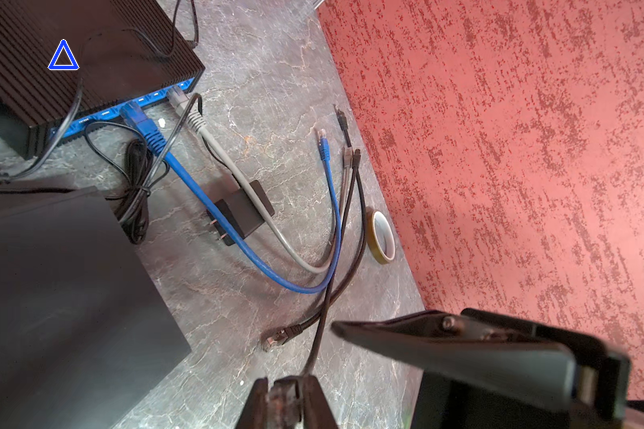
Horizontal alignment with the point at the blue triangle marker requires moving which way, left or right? left
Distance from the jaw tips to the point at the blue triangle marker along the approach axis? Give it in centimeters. approximately 11.4 cm
